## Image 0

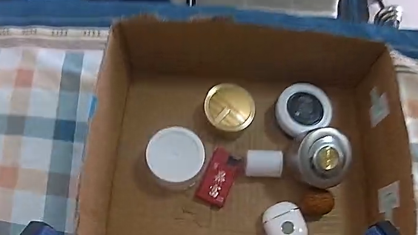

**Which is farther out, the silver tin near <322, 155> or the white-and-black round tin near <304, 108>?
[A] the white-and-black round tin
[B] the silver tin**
A

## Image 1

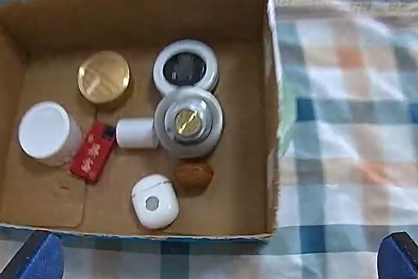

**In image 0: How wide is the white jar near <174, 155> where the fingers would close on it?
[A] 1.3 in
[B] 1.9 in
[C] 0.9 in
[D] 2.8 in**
D

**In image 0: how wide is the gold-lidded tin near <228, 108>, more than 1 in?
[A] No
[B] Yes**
B

